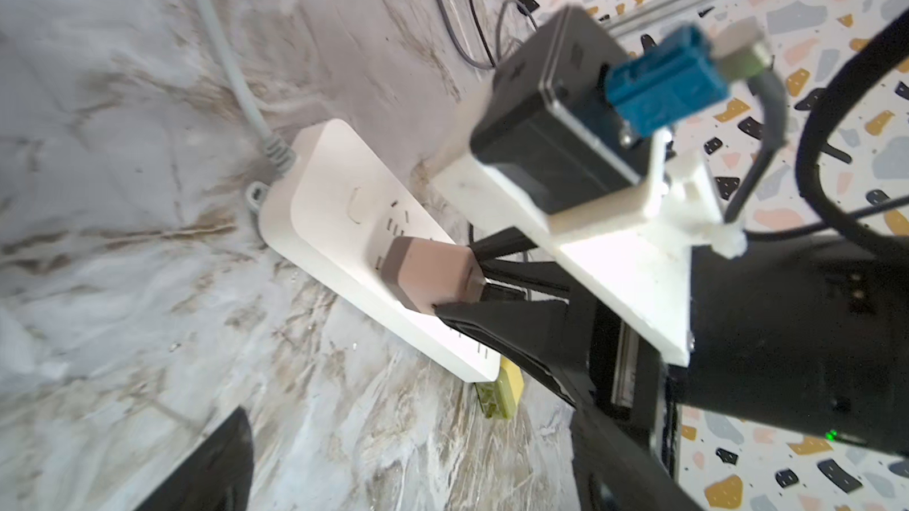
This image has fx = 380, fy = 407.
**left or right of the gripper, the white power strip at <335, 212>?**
left

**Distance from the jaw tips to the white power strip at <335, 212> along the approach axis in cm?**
11.4

